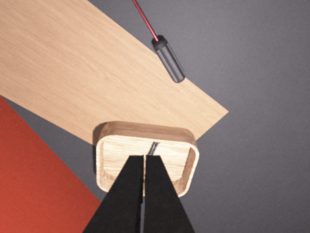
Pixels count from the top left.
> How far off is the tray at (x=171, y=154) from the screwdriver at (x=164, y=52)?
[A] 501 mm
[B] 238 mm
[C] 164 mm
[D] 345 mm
B
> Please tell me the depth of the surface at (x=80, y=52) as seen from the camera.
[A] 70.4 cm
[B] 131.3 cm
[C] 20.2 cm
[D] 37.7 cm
D
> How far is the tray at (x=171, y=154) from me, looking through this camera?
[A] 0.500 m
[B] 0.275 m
A
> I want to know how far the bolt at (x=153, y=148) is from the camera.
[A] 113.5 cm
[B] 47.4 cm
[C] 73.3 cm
B
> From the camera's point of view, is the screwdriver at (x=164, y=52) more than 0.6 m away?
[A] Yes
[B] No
B
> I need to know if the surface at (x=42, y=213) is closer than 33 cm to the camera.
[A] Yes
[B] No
B
